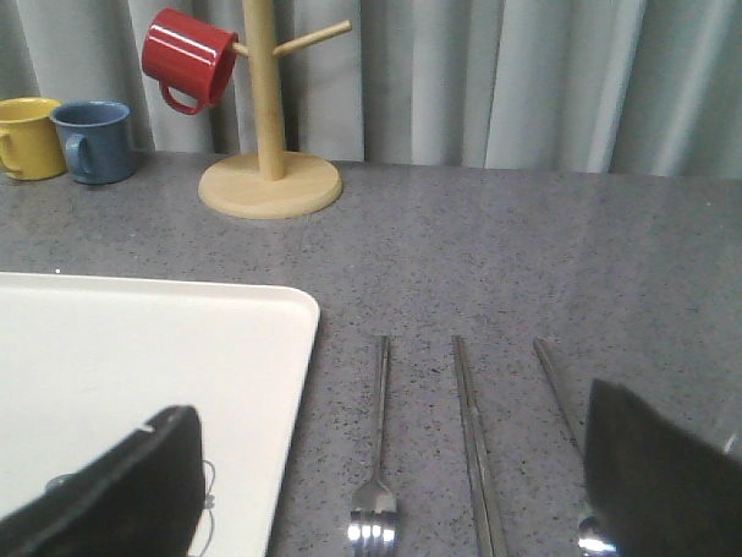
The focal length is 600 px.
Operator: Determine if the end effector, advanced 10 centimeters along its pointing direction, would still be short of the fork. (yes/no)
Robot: yes
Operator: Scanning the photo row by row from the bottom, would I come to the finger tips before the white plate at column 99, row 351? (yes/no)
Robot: yes
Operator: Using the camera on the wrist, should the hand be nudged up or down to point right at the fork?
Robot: down
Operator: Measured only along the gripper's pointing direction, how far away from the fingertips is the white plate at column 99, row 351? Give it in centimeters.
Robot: 27.8 centimeters
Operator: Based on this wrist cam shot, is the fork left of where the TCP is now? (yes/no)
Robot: yes
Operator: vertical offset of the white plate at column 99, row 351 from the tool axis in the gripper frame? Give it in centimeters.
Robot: down: 12.4 centimeters
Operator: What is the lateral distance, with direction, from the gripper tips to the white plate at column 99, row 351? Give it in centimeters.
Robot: left: 20.5 centimeters
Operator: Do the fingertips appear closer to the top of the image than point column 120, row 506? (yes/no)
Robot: yes
